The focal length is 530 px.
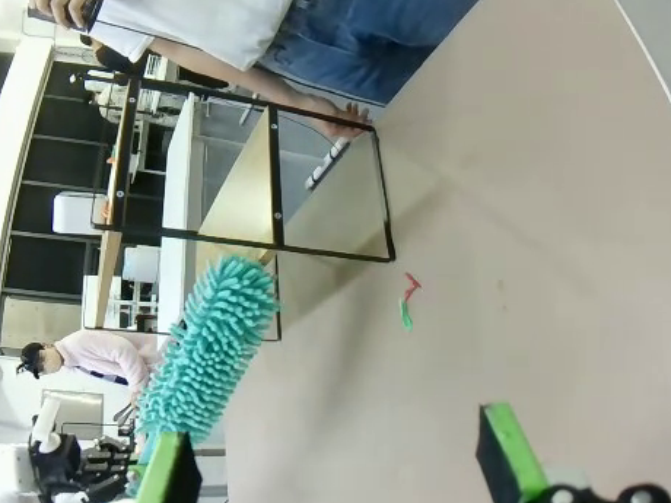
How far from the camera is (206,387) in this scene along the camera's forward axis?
61.7 centimetres

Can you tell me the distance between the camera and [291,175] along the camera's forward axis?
2.097 m

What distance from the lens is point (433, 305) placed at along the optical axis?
22.35 inches

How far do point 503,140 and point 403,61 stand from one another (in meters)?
0.441

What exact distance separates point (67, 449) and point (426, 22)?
2.820 feet

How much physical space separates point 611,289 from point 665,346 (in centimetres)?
6.5

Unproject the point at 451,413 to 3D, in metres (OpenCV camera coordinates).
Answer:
(0.121, 0.167, 0.517)

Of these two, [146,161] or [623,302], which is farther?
[146,161]

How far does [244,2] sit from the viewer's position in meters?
0.731

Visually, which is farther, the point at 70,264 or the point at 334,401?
the point at 70,264

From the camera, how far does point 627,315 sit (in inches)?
13.66

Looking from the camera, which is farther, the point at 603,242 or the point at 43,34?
the point at 43,34

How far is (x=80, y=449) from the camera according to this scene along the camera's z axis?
688 millimetres

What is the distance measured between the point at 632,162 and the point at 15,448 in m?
0.807

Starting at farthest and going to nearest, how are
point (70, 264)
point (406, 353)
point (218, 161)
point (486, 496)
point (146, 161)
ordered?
point (146, 161) > point (70, 264) > point (218, 161) > point (406, 353) > point (486, 496)

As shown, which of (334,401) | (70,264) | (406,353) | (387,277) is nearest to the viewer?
(406,353)

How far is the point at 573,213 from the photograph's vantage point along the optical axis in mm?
405

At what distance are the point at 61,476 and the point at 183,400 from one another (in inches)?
9.62

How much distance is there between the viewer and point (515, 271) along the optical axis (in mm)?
462

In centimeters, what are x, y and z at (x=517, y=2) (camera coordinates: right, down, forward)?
(18.9, -25.8, 47.8)

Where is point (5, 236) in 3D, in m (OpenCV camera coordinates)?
(-3.922, -0.200, 5.370)

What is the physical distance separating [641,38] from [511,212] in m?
0.201

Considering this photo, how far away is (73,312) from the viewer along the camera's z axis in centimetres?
574.6
